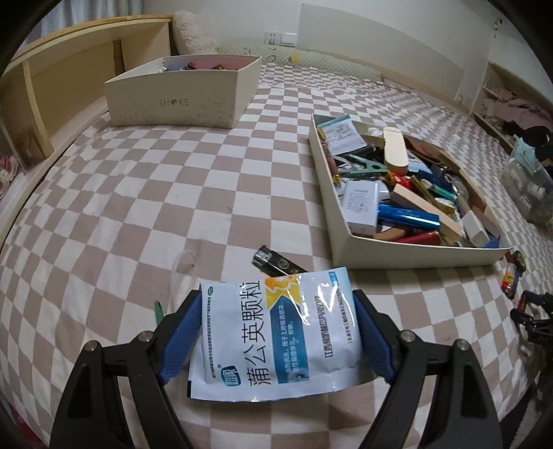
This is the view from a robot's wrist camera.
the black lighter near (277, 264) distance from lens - 17 cm
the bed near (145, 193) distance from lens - 21 cm
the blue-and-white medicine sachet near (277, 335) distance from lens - 9 cm
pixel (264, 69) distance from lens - 70 cm
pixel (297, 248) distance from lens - 20 cm
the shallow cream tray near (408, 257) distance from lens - 17 cm
